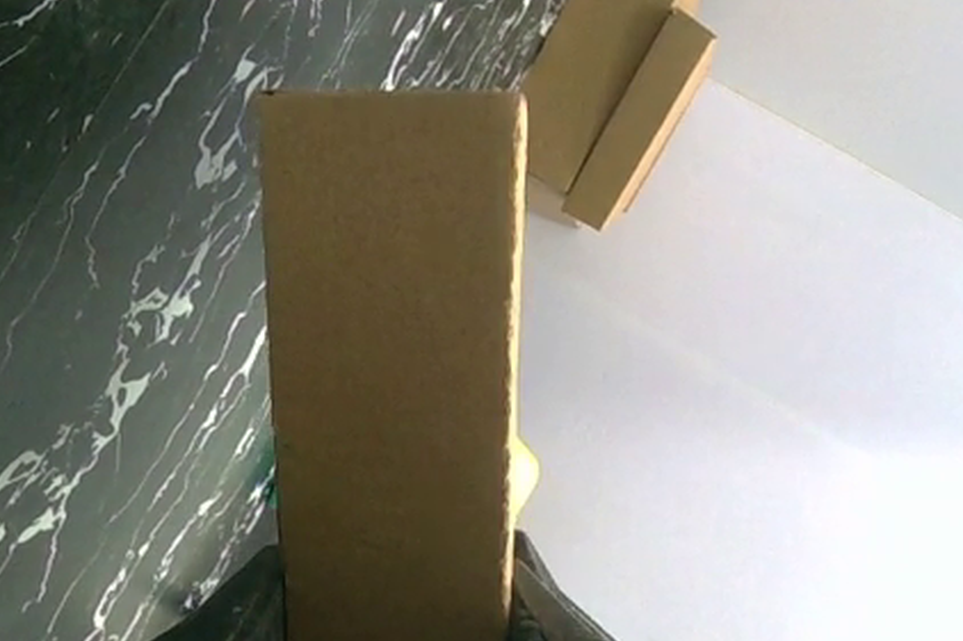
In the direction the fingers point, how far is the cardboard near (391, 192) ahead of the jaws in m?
0.009 m
